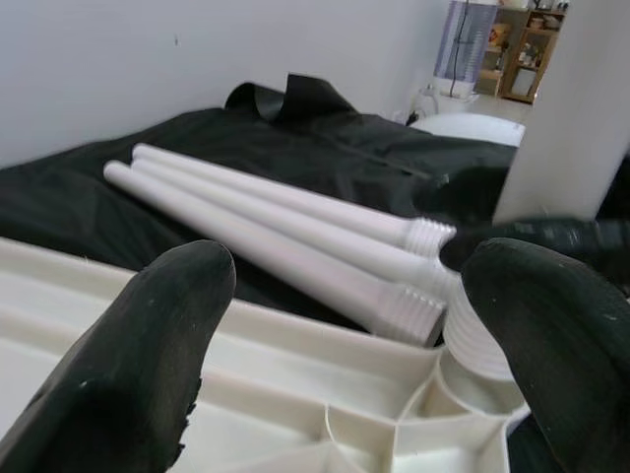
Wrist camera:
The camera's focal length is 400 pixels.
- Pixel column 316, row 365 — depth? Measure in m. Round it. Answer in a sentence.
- Pixel column 316, row 365 is at a depth of 0.27 meters.
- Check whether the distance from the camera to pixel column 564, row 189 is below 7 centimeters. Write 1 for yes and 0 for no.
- 0
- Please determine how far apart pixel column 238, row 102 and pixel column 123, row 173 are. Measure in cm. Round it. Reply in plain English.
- Straight-line distance, pixel column 238, row 102 to pixel column 123, row 173: 38 centimeters.
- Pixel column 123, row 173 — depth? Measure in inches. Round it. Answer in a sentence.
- Looking through the camera, pixel column 123, row 173 is about 19 inches away.
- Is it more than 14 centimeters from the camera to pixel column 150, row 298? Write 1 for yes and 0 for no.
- 0
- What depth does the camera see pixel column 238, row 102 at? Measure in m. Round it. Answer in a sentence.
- In this image, the depth of pixel column 238, row 102 is roughly 0.81 meters.
